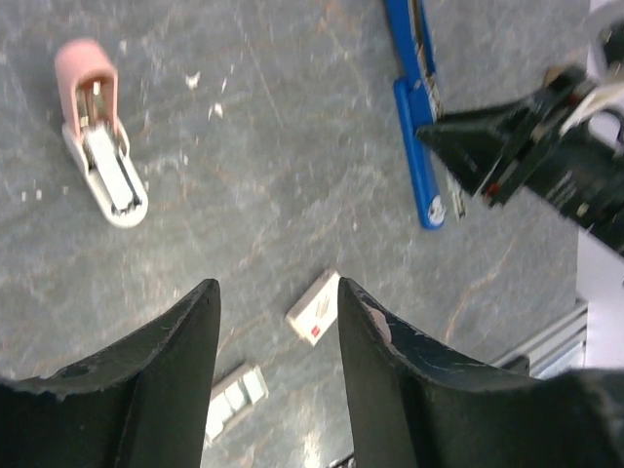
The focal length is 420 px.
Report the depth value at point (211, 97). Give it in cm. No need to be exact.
28

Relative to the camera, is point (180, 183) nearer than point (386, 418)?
Nope.

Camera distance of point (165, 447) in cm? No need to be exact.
7

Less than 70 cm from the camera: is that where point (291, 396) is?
Yep.

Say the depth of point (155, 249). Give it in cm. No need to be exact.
27

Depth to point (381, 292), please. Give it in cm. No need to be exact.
41

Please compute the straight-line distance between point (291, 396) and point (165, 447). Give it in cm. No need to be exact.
30

